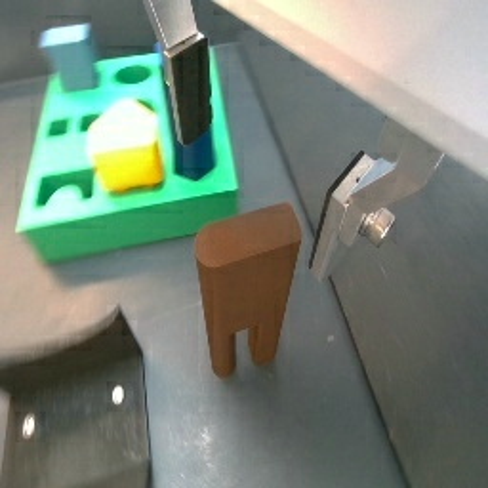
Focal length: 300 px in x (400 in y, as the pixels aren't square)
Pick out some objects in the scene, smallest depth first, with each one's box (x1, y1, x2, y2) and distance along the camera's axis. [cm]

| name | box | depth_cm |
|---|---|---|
| brown two-pronged block | [194, 204, 301, 377] | 17.1 |
| yellow block | [88, 99, 164, 193] | 28.4 |
| green shape sorter board | [17, 51, 238, 261] | 31.0 |
| dark blue block | [172, 118, 215, 181] | 31.5 |
| light blue block | [38, 23, 97, 92] | 37.3 |

